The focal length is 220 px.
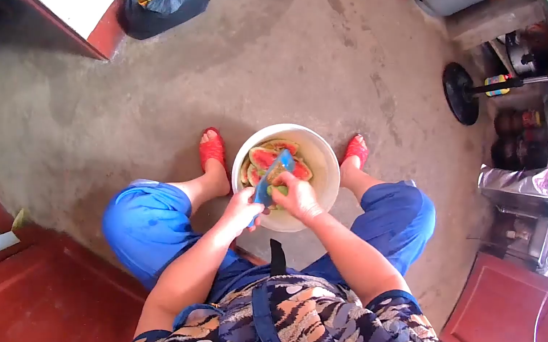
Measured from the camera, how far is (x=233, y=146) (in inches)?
30.18

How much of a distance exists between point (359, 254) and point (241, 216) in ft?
0.776

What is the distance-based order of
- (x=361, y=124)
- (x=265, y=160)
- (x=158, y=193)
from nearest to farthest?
1. (x=158, y=193)
2. (x=265, y=160)
3. (x=361, y=124)

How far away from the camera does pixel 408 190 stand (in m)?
0.446

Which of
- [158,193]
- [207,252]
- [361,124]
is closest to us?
[207,252]

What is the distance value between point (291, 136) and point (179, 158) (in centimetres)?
40.6

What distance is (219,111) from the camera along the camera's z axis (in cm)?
75.1

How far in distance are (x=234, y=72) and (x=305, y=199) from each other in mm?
562

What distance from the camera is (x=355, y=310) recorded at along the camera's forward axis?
0.207 metres

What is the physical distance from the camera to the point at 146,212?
0.356m

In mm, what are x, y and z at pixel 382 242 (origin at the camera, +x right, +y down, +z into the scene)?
(220, 146, 401)

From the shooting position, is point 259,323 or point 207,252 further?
point 207,252

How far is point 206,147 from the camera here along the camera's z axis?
2.297 feet

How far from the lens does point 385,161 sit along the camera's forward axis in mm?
875

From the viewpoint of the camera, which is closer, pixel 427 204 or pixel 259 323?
pixel 259 323

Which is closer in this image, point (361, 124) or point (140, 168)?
point (140, 168)

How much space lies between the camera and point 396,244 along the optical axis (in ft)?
1.254

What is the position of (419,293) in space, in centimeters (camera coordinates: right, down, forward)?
(94.2, 79.3, 106.3)

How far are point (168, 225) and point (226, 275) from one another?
0.154 m

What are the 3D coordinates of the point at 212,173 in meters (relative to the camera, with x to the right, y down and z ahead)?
(-0.182, 0.005, 0.641)

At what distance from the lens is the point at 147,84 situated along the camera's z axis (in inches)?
28.51

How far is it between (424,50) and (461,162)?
28.37 inches

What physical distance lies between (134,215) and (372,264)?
0.429 metres
